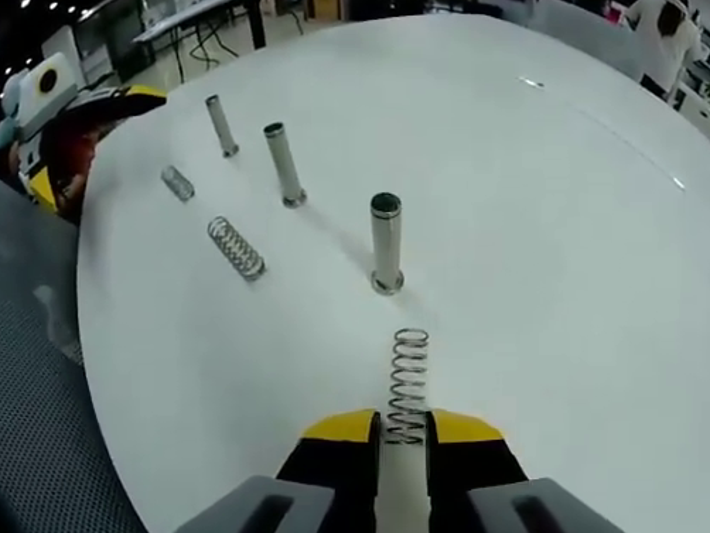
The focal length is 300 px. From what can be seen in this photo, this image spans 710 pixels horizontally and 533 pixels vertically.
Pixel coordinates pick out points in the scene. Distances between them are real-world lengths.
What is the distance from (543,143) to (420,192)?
154mm

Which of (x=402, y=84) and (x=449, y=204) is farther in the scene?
(x=402, y=84)

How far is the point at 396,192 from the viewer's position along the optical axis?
0.639ft

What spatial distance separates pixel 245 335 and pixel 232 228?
0.249 feet

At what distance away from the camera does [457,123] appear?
245mm

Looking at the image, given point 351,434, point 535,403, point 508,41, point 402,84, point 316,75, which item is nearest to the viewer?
point 351,434

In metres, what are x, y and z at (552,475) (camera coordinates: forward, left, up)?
(0.090, -0.088, -0.096)

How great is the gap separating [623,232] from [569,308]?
10.5 centimetres

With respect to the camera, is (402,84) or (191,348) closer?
(191,348)

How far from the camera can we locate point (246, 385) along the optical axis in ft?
0.435

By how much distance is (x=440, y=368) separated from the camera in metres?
0.129

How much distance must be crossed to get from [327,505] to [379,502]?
6.8 centimetres

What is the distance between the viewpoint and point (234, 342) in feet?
0.479

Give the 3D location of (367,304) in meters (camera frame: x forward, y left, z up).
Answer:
(0.151, -0.006, -0.019)

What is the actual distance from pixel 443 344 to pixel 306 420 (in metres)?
0.074

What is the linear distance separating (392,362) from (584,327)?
4.36 inches

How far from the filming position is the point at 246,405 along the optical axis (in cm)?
12.7

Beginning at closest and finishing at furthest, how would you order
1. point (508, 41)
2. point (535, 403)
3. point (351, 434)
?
point (351, 434), point (535, 403), point (508, 41)

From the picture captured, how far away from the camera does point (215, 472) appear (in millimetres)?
108

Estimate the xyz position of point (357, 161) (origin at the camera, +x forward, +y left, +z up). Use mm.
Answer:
(218, 0, 79)

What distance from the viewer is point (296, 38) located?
0.508 m

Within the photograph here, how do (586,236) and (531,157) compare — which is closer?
(586,236)

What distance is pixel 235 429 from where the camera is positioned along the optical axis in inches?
4.75
